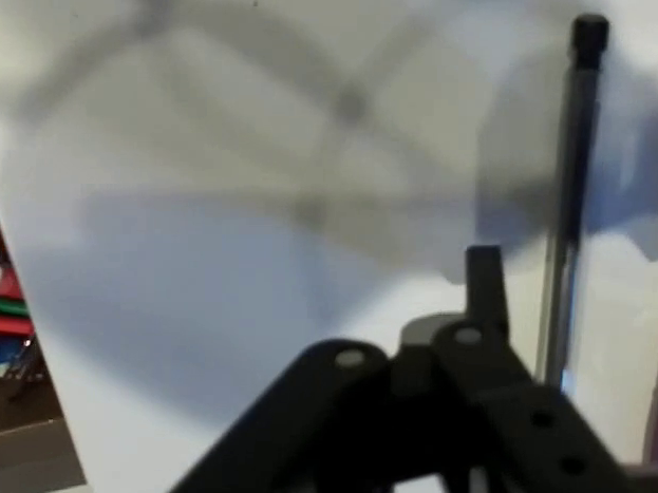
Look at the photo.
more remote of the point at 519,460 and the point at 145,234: the point at 145,234
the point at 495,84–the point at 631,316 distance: 7 cm
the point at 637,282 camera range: 18 cm
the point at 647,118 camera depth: 17 cm
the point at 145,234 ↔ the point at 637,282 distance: 12 cm
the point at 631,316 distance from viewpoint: 19 cm
